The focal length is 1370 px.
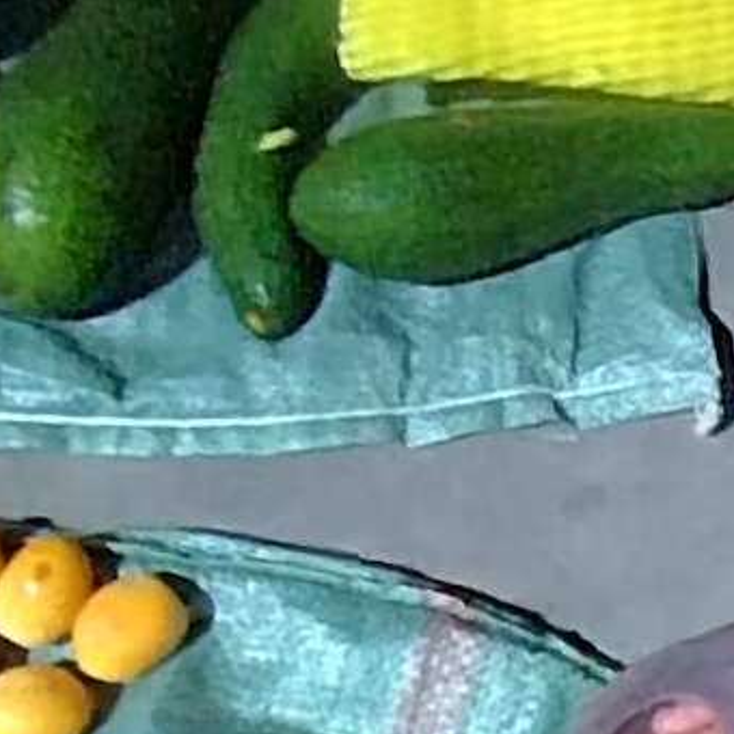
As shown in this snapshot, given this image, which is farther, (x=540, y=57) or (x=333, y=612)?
(x=540, y=57)

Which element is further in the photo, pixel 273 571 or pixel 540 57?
pixel 540 57

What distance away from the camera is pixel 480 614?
484 millimetres

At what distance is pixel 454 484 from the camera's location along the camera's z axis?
1.721 ft

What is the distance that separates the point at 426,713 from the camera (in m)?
0.476

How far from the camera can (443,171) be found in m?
0.521

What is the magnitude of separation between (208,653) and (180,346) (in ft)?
0.408

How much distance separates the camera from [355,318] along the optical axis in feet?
1.811

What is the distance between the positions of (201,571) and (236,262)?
125mm

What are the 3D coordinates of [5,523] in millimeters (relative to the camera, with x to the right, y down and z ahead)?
(-138, 60, 527)

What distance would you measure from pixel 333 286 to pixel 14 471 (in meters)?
0.144

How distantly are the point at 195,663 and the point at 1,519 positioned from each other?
102mm

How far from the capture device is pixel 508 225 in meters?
0.532

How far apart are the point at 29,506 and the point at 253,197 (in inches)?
5.86

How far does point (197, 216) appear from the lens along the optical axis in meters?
0.546

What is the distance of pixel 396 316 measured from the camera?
0.554m

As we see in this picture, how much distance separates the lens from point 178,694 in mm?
477

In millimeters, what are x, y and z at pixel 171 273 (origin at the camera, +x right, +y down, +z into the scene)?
(-79, -38, 563)

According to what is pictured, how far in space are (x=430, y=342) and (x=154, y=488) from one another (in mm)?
122

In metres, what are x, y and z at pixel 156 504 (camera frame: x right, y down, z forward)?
(-0.081, 0.053, 0.528)

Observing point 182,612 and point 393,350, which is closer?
point 182,612
